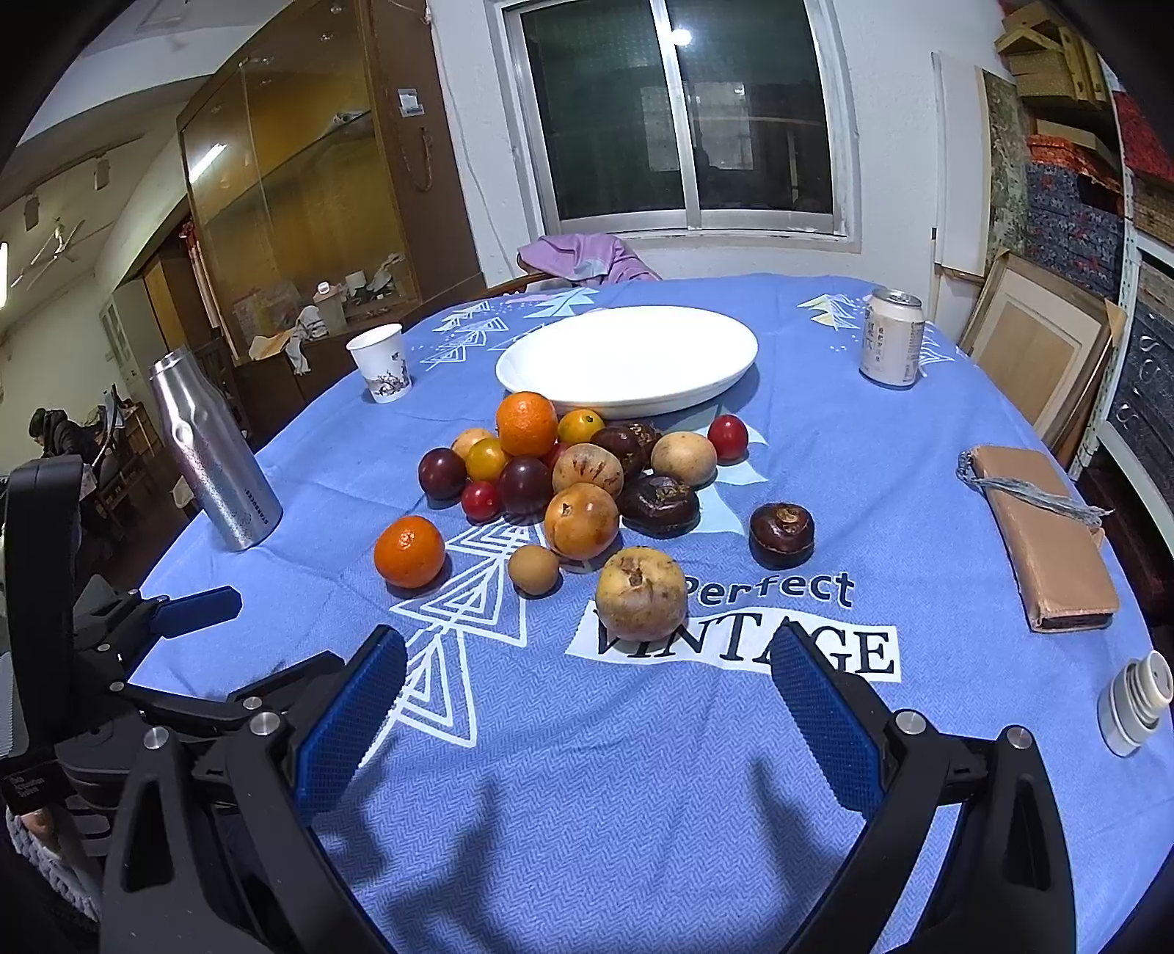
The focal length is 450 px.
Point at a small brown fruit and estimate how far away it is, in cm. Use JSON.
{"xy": [534, 569], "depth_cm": 24.1}
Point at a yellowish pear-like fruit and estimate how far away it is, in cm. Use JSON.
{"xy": [643, 593], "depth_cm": 20.1}
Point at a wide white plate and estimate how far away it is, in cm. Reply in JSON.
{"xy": [628, 360], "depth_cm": 46.3}
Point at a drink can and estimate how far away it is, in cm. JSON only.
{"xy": [892, 338], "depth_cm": 33.8}
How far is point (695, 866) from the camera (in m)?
0.126
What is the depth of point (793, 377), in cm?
40.4
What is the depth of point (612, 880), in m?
0.125
